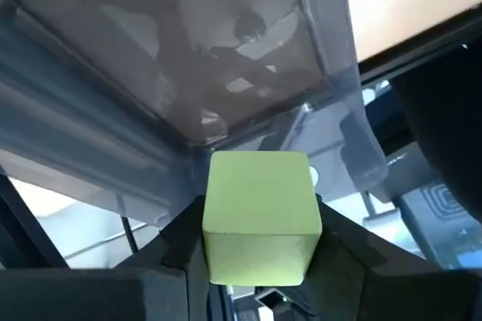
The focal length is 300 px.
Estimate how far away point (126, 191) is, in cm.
18.3
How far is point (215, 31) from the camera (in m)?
0.168
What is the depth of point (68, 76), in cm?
15.2
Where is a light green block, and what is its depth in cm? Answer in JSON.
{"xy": [261, 215], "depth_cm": 7.8}
